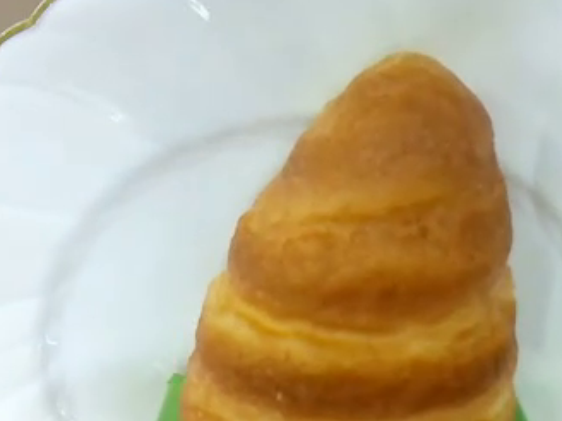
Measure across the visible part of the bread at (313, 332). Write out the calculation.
True size ≈ 5.6 cm
Edges: (196, 332), (514, 332)
Apparent size = 514 - 196 = 318 px
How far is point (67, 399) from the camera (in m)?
0.146
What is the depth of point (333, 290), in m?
0.098
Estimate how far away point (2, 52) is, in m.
0.108
